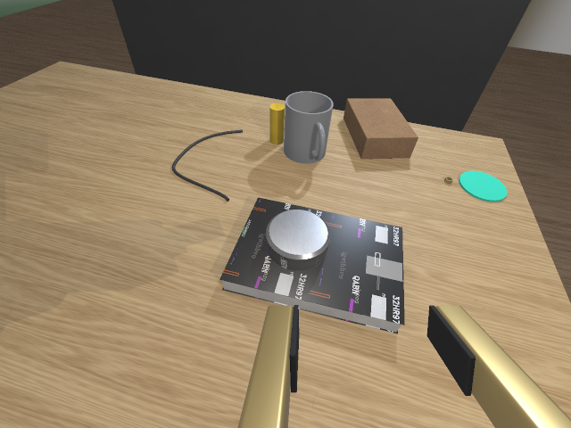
Operator: Along the viewing direction, how far away is the spot at pixel <35, 336>? In cm, please. Number only.
Robot: 34.9
Operator: Along the viewing direction, how far away is the nut near <448, 180>? In cm, please. Number only.
Robot: 56.0
Operator: Along the viewing direction, how far away is the mug near <307, 126>? In cm, please. Number only.
Robot: 53.0
Operator: Along the viewing direction, how far away is the coaster near <483, 186>? In cm, please. Number only.
Robot: 55.5
Operator: Along the viewing direction, how far away is the book near <337, 282>? In cm, please. Number only.
Robot: 37.9
